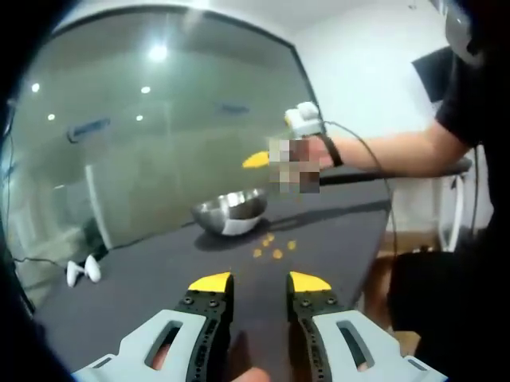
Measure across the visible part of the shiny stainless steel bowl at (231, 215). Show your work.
Real span ≈ 16.8 cm
Edges: (195, 220), (266, 208)
Apparent span = sqrt((266 - 195)^2 + (220 - 208)^2) = 72 px
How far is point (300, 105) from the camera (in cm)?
32.9
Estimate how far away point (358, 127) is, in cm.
120.6
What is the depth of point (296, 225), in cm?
38.4
